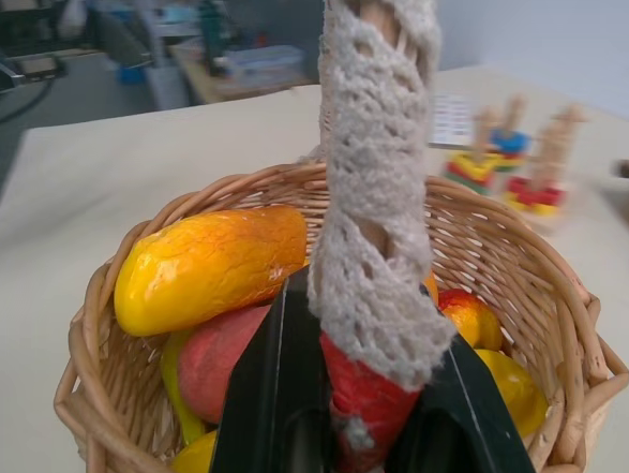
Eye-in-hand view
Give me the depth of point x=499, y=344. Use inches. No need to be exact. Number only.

9

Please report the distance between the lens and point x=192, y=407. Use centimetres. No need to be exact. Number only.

18

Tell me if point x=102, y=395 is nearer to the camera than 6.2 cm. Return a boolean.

false

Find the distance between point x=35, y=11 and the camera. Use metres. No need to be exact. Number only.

0.24

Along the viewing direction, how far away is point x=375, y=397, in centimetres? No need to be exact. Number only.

6

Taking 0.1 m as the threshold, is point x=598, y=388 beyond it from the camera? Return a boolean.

true

